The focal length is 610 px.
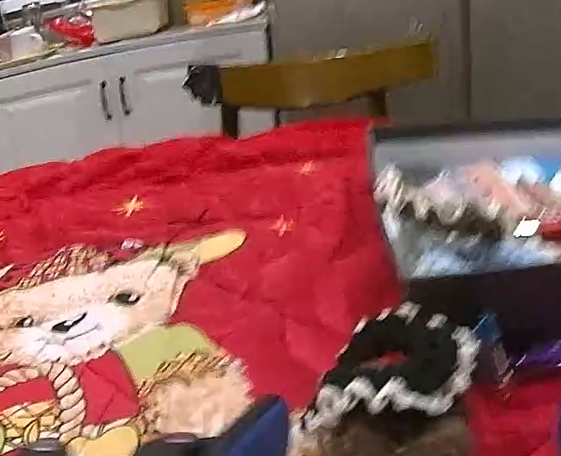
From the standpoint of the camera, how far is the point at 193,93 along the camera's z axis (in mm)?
1126

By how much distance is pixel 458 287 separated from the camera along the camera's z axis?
232 millimetres

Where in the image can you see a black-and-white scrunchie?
(398, 365)

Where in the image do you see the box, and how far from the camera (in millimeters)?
[509, 282], 228 millimeters

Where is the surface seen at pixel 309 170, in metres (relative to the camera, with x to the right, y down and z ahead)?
(0.022, -0.043, 0.467)

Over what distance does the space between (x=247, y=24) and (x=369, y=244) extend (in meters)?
1.466

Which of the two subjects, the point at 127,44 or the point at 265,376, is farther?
the point at 127,44

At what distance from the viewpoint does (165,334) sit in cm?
29.6

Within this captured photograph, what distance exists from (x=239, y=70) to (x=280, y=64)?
0.252ft

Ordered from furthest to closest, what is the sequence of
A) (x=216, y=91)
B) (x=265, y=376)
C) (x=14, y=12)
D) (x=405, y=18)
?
(x=14, y=12), (x=405, y=18), (x=216, y=91), (x=265, y=376)

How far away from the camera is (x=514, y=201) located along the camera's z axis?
36.5cm

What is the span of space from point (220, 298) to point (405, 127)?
195 millimetres

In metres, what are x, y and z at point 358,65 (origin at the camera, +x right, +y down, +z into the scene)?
(0.136, -0.302, 1.111)

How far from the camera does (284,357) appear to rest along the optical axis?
268mm

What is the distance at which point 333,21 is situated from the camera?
1.353 metres

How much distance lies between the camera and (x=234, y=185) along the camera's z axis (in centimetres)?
46.8

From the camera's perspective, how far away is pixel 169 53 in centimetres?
170.5

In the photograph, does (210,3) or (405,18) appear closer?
(405,18)

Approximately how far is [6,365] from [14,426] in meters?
0.055

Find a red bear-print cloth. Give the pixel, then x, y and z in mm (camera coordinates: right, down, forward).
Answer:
[114, 258], at (-108, 18, 390)
